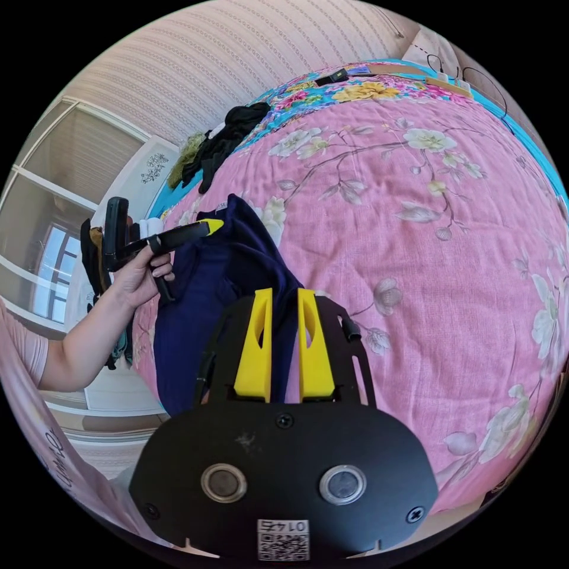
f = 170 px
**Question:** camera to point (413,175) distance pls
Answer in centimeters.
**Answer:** The distance from the camera to point (413,175) is 14.9 cm.

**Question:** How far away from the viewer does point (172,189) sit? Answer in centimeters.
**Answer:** Measured from the camera, point (172,189) is 90.5 cm away.

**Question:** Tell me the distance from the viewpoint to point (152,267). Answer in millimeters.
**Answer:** The range from the camera to point (152,267) is 219 mm.

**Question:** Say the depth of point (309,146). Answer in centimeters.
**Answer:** Point (309,146) is at a depth of 25.3 cm.

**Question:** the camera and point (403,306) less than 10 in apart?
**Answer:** Yes.

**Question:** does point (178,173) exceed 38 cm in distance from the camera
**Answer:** Yes.

